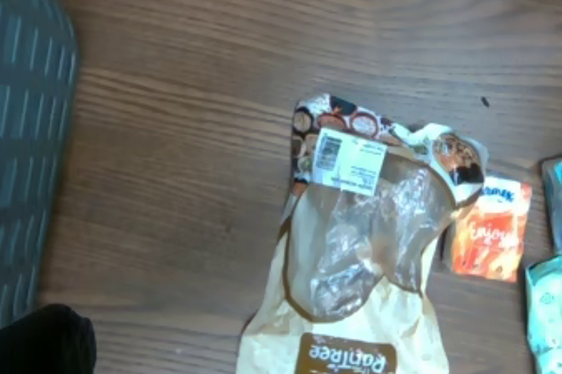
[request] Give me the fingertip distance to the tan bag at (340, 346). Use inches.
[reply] 11.8 in.
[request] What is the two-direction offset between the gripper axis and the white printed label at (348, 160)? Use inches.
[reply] Right by 0.1 in, then down by 4.0 in.
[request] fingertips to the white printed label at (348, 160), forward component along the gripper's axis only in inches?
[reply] 10.4 in.
